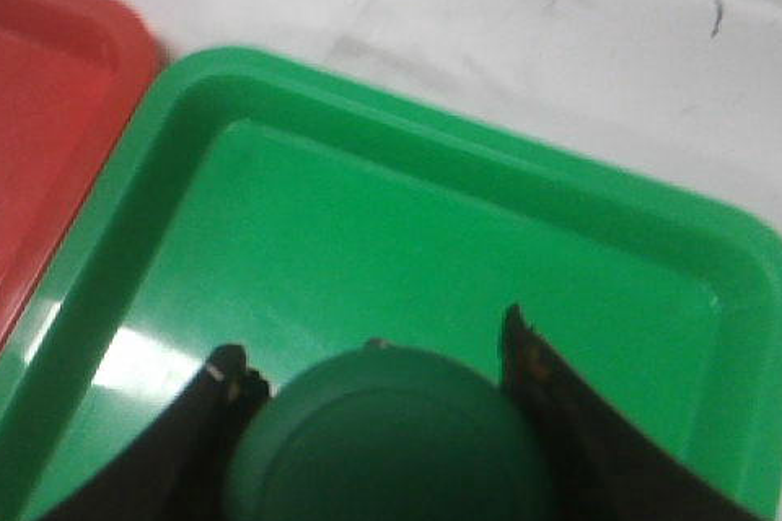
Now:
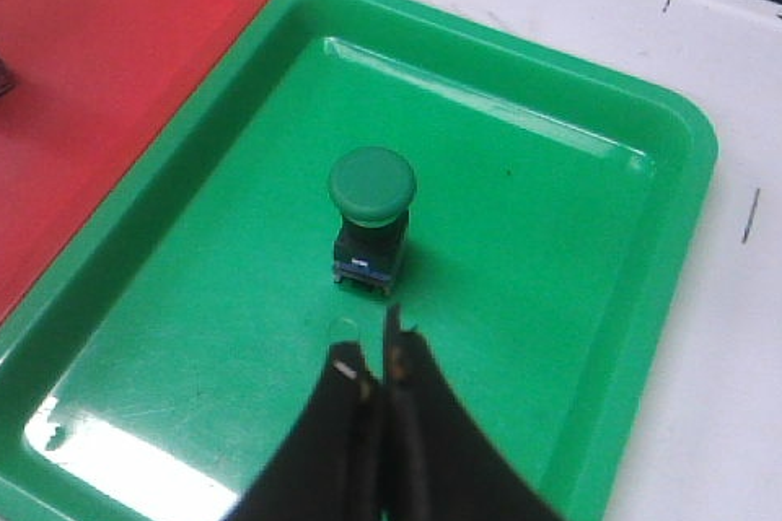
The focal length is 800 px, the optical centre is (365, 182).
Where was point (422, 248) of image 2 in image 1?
hidden
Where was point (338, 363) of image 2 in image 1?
on the gripper
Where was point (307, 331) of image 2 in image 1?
out of view
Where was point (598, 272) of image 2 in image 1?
hidden
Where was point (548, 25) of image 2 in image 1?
[551, 72]
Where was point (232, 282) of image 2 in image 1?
out of view
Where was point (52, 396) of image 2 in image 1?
out of view
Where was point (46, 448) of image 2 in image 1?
out of view
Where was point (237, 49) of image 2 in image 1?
[102, 195]
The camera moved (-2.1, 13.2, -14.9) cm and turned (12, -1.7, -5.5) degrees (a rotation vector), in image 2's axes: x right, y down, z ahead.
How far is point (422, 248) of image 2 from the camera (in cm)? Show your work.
Match in image 1: hidden, so can't triangulate
Depth ≈ 40.9 cm
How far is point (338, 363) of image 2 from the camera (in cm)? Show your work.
Match in image 1: it moves with the camera, so can't triangulate
Depth ≈ 10.3 cm
